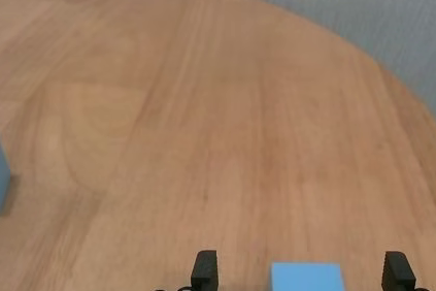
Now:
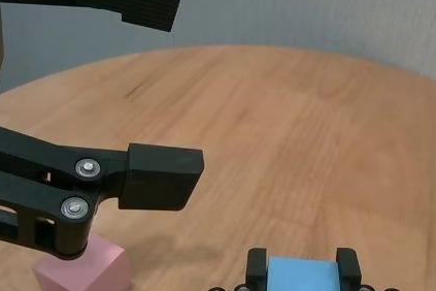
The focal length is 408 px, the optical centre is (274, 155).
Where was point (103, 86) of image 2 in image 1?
out of view
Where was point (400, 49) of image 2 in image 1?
out of view
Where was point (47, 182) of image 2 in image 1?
moved
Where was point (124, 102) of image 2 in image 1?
out of view
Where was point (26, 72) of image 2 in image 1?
out of view
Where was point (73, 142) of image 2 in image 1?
out of view
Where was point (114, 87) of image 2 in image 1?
out of view
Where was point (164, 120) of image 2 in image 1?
out of view
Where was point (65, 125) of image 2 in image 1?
out of view
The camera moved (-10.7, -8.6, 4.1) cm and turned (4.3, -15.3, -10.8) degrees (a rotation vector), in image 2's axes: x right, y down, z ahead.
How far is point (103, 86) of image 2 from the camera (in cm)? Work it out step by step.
In image 1: out of view, so can't triangulate
Depth ≈ 37.0 cm
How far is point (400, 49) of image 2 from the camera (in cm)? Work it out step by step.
In image 1: out of view, so can't triangulate
Depth ≈ 46.8 cm
